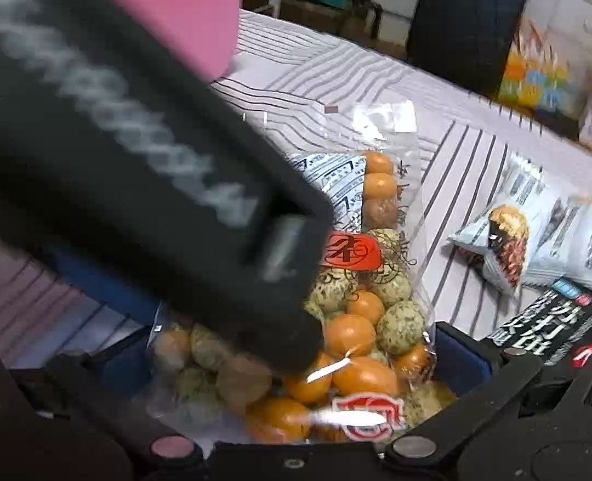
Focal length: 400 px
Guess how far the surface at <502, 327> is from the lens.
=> It's 15.6 cm away.
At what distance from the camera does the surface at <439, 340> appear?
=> It's about 11.5 cm away.
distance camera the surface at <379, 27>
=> 151.9 cm or so.
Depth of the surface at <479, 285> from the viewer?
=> 17.5 cm, roughly.
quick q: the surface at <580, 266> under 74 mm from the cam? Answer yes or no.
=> no
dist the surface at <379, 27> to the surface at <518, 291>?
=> It's about 164.0 cm.
